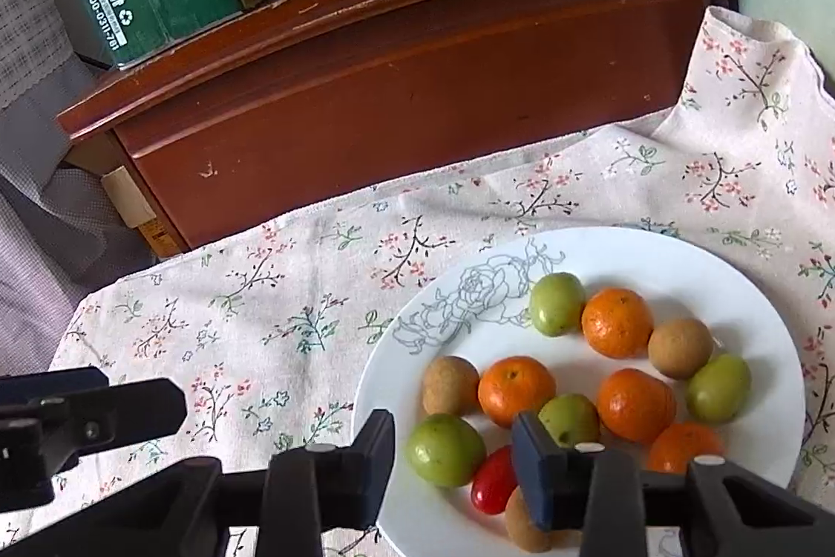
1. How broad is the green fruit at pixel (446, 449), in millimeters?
I'd say 30 mm.
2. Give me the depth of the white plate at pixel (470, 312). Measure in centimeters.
The depth is 28.8 cm.
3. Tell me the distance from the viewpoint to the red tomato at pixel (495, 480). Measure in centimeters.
The camera is 20.6 cm from the red tomato at pixel (495, 480).
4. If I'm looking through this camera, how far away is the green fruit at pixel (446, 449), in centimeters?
Roughly 21.4 cm.
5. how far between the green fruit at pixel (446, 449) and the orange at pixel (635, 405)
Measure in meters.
I'd say 0.076 m.
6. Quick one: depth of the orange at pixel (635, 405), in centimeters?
Maybe 19.9 cm.
